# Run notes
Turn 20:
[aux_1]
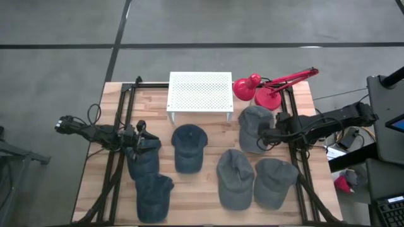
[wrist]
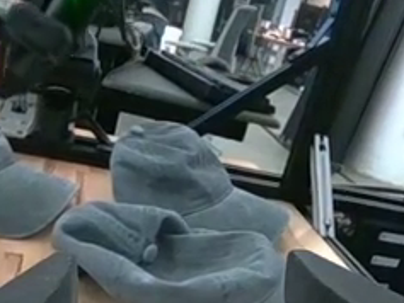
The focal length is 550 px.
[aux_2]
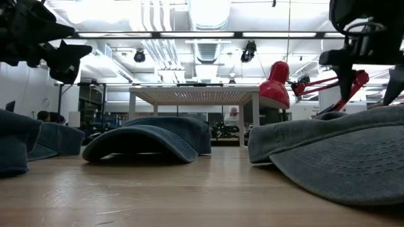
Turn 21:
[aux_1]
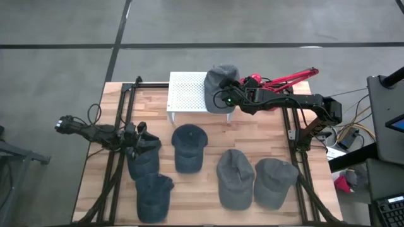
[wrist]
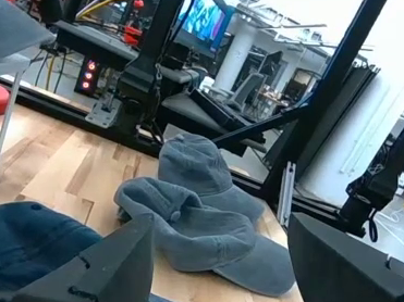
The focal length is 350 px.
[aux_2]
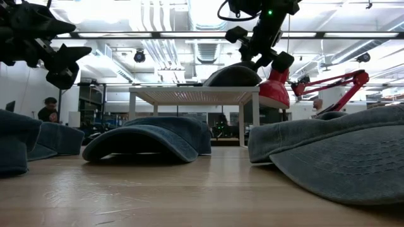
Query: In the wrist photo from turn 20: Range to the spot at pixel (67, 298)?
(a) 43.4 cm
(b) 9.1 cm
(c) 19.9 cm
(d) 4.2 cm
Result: b
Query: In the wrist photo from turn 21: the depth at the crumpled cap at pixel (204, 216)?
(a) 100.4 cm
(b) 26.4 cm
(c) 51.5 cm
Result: c
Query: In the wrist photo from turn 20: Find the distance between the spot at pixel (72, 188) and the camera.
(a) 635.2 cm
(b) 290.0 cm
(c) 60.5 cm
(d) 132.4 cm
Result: c
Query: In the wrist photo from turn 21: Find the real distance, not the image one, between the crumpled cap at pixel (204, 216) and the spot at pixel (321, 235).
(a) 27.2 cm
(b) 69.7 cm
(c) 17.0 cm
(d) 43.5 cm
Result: d
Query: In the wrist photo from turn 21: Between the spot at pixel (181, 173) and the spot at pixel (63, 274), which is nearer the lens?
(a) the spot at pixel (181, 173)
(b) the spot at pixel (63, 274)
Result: b
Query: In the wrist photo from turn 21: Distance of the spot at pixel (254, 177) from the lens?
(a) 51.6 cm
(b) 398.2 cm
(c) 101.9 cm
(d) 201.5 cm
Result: c
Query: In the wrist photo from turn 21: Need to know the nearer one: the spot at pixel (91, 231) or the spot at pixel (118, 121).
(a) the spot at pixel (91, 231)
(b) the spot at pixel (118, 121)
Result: a
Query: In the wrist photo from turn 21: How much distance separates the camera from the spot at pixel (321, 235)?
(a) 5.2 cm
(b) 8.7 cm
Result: b
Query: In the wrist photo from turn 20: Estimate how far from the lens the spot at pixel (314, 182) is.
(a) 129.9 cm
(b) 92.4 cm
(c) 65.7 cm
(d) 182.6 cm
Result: b
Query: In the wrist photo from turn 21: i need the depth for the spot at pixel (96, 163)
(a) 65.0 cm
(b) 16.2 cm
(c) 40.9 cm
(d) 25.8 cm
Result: a
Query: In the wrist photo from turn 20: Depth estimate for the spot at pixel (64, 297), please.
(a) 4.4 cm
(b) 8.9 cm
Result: b
